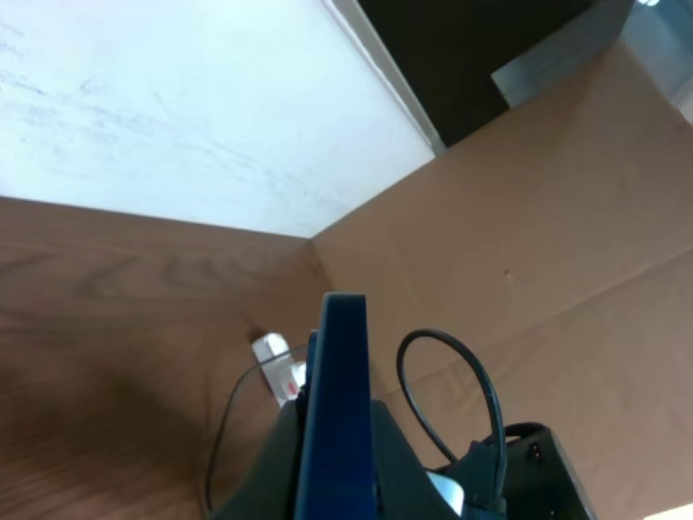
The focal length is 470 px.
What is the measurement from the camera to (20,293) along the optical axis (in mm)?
420

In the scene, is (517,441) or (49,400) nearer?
(517,441)

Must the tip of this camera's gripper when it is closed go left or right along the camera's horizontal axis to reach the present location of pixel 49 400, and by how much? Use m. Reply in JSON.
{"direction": "left", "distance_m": 0.251}

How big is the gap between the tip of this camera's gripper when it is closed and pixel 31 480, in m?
0.374

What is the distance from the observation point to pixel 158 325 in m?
0.554

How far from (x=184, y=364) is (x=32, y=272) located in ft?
0.638

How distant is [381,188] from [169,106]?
0.655m

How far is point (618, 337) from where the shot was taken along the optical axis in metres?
0.880

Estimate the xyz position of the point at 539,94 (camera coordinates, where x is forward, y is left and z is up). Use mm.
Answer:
(939, -384, 330)

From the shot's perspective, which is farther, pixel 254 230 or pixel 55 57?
pixel 254 230

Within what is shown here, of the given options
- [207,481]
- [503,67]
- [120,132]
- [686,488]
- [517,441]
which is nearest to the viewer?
[517,441]

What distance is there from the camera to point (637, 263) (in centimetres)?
86.8

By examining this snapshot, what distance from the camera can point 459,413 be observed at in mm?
1007

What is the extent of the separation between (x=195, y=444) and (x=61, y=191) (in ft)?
1.023

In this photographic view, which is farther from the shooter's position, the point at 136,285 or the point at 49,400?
the point at 136,285

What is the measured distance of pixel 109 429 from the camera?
428 mm

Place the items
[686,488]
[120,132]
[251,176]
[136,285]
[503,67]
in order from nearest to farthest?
1. [120,132]
2. [136,285]
3. [251,176]
4. [686,488]
5. [503,67]

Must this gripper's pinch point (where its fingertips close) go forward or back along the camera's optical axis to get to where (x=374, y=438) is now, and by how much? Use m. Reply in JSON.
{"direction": "back", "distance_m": 0.021}

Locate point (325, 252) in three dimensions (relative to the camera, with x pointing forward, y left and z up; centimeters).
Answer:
(113.3, 5.1, 1.9)

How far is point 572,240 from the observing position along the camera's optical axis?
913mm

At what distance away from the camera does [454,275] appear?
1.009m

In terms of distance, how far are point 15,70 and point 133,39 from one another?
0.288 ft

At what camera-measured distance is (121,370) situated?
0.477 metres

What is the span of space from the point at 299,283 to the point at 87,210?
48.6cm

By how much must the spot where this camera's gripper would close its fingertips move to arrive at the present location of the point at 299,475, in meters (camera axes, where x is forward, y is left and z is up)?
(-0.025, 0.004, 0.002)

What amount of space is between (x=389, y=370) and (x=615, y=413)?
450 mm

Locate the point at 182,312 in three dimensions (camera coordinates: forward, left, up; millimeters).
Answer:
(604, 213, -68)
